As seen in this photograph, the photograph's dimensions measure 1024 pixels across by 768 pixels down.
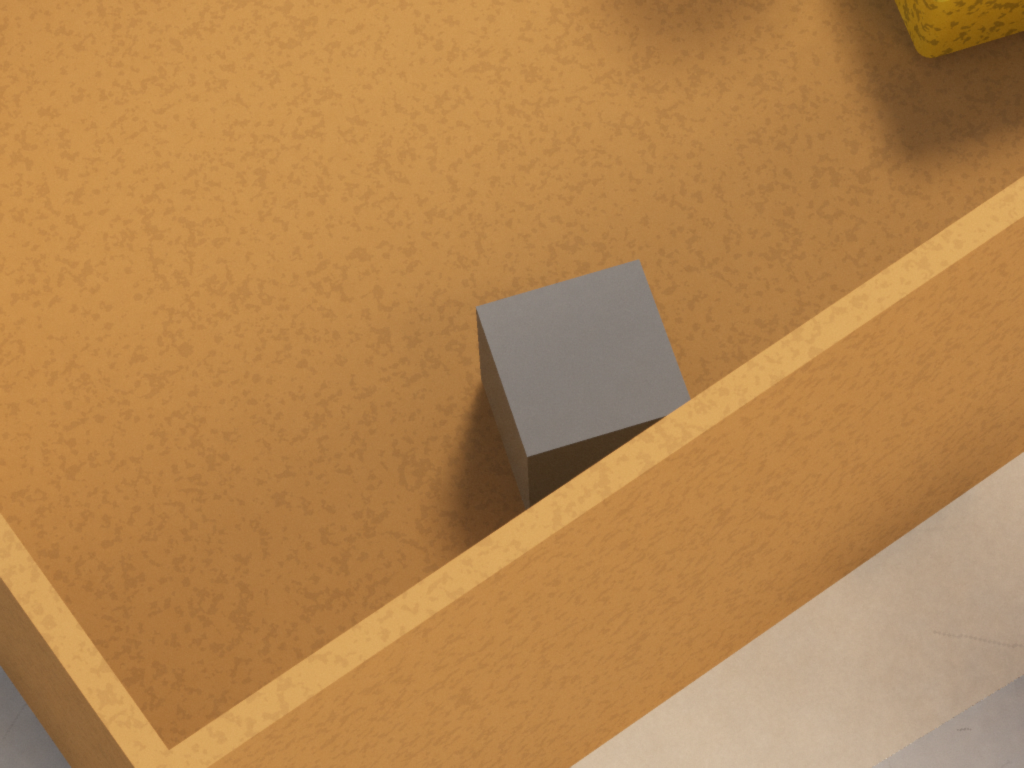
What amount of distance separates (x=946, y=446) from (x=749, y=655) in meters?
0.06

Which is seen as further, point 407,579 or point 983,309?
point 407,579

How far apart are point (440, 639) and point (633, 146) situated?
0.598 feet

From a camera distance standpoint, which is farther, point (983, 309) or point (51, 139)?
point (51, 139)

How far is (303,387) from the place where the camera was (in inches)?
26.75

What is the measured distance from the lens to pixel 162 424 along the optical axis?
677mm

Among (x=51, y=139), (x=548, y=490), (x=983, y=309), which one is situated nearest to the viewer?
(x=983, y=309)

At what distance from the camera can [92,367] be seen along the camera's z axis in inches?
26.86

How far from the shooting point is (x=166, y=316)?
687 millimetres

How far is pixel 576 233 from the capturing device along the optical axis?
2.271 ft

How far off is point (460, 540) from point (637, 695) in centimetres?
5.0

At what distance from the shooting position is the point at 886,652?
2.155ft

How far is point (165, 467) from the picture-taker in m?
0.67

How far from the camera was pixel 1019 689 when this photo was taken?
654 millimetres

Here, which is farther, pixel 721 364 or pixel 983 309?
pixel 721 364

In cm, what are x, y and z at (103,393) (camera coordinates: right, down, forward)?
(-8.1, 0.2, 68.0)

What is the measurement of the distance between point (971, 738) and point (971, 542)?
0.130ft

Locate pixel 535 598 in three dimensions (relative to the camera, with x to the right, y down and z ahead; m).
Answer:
(0.004, 0.035, 0.558)

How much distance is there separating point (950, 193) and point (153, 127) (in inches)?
6.41

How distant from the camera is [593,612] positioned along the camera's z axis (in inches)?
22.96

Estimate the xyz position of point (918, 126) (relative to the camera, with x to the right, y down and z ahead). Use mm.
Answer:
(83, -52, 701)

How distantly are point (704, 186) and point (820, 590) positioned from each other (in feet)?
0.29

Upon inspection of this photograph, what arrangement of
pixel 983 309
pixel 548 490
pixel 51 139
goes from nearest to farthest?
pixel 983 309, pixel 548 490, pixel 51 139
